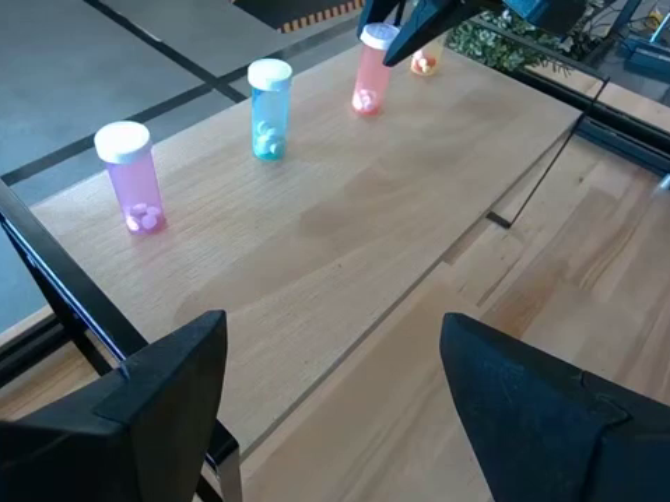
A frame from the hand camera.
Actual length of the pink bottle near 132,176, please. Round it. Tell me briefly. -> I'd put the pink bottle near 132,176 at 0.07 m.
will need to grip the pink bottle near 132,176, how wide is it
Round it. Tell me briefly. -> Approximately 0.02 m.
Depth of the blue bottle near 269,108 from the viewer? Round it. Tell me briefly. -> It's roughly 0.29 m from the lens.
